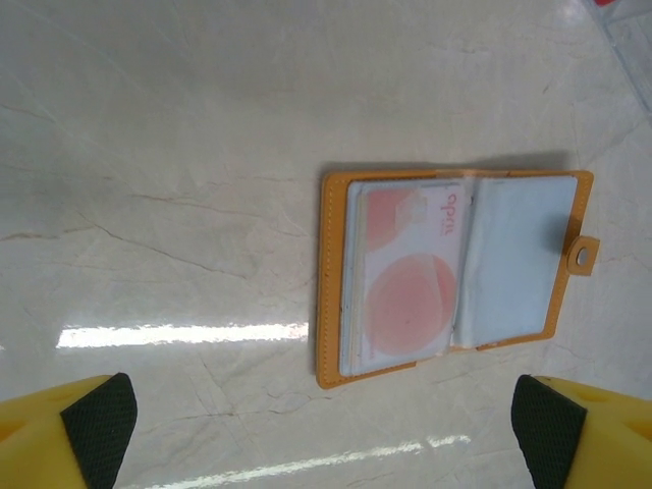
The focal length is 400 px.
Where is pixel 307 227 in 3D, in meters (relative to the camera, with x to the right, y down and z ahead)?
(-0.006, -0.008, 0.173)

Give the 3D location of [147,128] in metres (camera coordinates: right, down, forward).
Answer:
(-0.060, -0.041, 0.138)

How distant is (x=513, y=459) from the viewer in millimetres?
297

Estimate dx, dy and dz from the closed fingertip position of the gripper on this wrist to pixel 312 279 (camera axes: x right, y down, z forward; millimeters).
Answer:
(-4, -20, 89)

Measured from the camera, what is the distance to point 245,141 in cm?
15.3

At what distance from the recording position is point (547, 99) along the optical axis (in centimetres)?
20.9

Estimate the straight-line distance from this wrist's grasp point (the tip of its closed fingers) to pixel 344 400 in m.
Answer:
0.127

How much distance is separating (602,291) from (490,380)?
0.108 metres

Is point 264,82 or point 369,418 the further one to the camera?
point 369,418

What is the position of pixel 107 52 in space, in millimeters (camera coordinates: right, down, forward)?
(-68, -62, 127)

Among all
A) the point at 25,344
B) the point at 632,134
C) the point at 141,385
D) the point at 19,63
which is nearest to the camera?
the point at 19,63

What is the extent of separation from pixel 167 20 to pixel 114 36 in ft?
0.058

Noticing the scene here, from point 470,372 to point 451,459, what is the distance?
67 mm

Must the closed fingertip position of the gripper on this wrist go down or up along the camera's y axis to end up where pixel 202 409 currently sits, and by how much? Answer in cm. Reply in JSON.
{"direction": "down", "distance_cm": 3.8}

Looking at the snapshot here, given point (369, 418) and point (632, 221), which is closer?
point (369, 418)

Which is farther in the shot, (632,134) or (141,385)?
(632,134)

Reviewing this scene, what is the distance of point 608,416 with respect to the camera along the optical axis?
2.72 inches

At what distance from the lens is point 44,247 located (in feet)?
0.444

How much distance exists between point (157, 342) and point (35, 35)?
0.112 m

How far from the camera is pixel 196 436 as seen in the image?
18.0 centimetres

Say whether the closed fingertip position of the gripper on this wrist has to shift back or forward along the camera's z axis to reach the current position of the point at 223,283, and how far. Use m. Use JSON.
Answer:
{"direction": "forward", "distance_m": 0.072}

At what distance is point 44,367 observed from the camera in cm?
14.6

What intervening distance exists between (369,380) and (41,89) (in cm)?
18.9

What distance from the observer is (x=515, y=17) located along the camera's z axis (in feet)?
0.612

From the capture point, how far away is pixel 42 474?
6.4 cm

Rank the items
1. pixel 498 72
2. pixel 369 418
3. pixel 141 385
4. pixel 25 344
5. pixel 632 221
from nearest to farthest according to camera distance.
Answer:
pixel 25 344, pixel 141 385, pixel 498 72, pixel 369 418, pixel 632 221

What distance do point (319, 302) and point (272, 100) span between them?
8.8 cm
